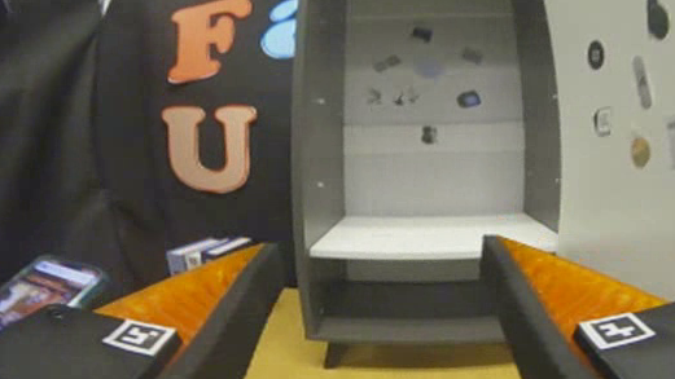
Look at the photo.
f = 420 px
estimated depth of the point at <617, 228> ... 0.380 m.
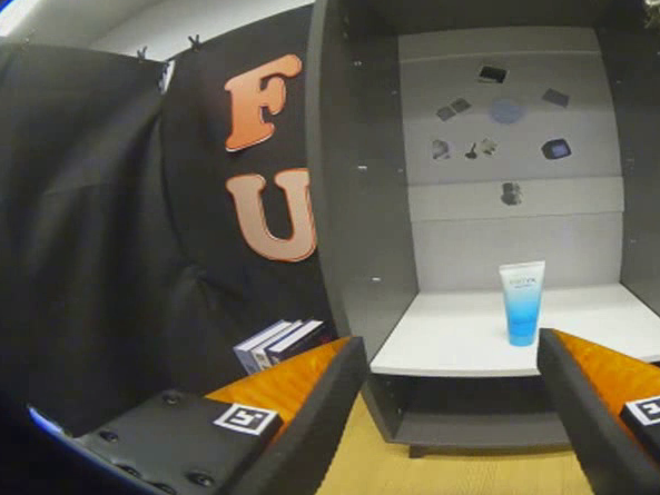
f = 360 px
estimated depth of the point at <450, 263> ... 0.656 m.
